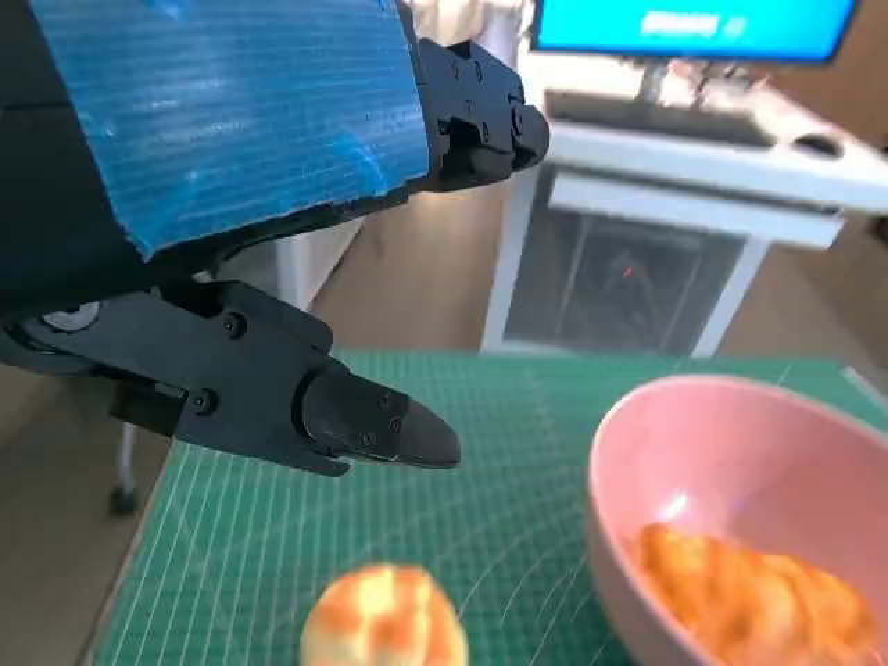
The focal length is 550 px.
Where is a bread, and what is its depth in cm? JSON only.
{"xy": [383, 613], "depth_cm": 23.3}
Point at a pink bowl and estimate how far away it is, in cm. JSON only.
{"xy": [741, 461], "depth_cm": 32.1}
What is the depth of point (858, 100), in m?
2.41
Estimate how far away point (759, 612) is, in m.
0.23
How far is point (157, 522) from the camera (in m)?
0.31
